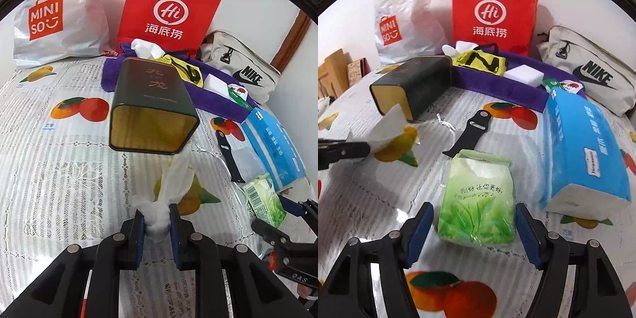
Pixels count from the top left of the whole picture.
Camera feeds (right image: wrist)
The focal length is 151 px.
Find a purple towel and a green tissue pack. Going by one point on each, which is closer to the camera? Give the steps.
Purple towel: pixel (494, 81), depth ≈ 21.1 cm
Green tissue pack: pixel (477, 201), depth ≈ 10.8 cm
Compare the depths: 10.8 < 21.1
Closer: green tissue pack
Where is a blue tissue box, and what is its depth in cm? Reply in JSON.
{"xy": [585, 151], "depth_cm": 9.9}
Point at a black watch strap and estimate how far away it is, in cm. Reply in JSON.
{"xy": [470, 134], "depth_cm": 17.8}
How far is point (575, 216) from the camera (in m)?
0.12
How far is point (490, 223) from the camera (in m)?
0.10
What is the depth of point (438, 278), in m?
0.10
